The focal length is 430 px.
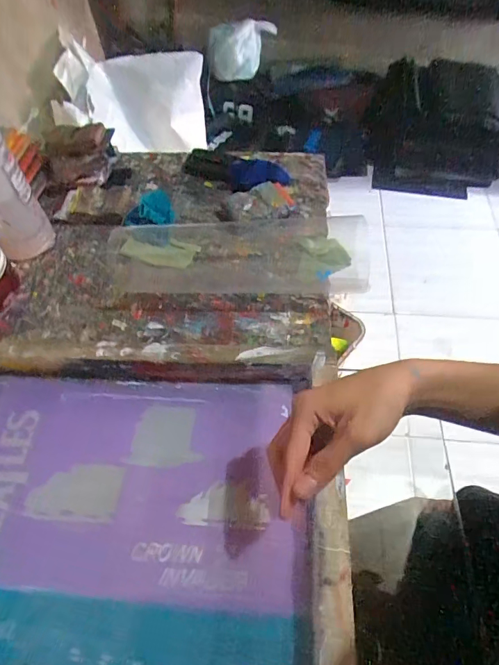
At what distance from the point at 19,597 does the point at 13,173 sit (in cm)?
46.3

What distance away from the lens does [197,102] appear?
96.3cm

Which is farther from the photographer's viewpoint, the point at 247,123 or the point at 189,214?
the point at 247,123

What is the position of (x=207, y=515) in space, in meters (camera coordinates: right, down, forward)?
(-0.041, 0.178, 0.418)

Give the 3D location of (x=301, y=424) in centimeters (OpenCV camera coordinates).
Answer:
(4.2, 7.3, 34.3)

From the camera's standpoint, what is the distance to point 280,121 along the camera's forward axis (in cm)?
186.1

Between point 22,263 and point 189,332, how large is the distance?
10.22 inches

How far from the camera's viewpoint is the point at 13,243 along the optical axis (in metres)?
0.570

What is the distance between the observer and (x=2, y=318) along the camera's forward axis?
546 mm

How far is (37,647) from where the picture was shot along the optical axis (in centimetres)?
36.2

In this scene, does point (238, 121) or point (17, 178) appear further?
point (238, 121)

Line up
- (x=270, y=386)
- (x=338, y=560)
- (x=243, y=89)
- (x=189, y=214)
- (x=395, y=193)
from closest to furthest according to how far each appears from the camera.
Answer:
1. (x=338, y=560)
2. (x=270, y=386)
3. (x=189, y=214)
4. (x=395, y=193)
5. (x=243, y=89)

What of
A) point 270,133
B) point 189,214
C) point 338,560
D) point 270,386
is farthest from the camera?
point 270,133

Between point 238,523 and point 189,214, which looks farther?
point 189,214

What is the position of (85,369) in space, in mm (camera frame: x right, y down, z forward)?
(-186, 42, 489)

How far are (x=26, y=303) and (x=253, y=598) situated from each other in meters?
0.436

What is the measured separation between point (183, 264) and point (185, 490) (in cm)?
30.2

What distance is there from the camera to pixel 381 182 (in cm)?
153.5

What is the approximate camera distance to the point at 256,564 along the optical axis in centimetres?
39.2

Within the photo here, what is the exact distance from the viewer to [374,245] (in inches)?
53.54

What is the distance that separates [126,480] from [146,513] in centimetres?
4.0

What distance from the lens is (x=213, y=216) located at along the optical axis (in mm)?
648

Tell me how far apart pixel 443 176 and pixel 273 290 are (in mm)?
1347
